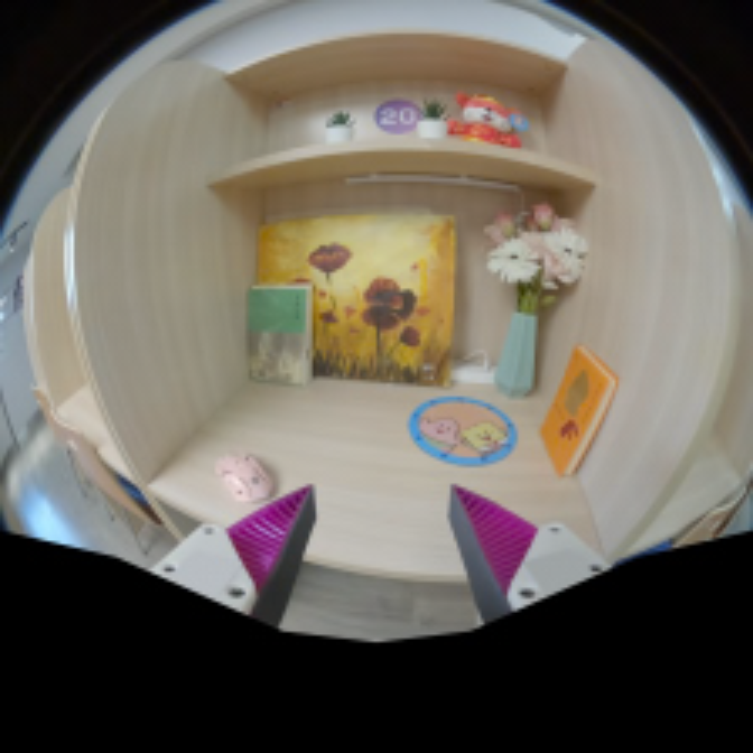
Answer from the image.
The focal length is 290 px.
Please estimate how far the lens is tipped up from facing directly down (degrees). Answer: 62 deg
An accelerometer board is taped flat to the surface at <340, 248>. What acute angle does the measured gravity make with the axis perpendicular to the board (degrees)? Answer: 78 deg
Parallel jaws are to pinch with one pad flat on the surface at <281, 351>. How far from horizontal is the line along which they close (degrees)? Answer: 13 deg
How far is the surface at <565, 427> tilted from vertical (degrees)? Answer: 6 deg
